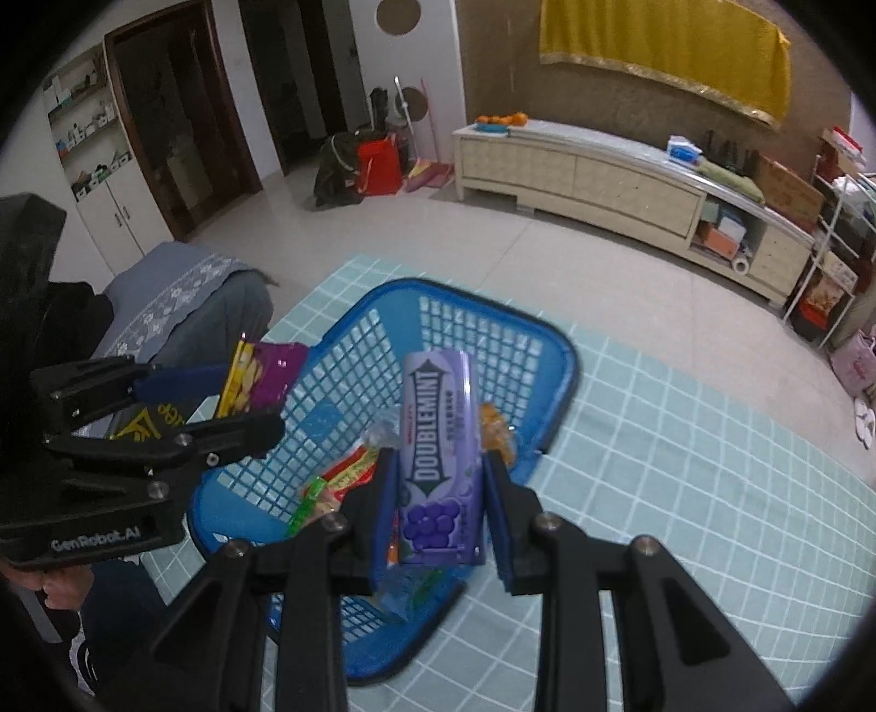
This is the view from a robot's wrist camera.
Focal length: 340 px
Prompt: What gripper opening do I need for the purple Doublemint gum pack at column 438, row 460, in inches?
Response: Close to 1.2 in.

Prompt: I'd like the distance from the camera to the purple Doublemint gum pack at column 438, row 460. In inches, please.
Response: Approximately 4.5 in.

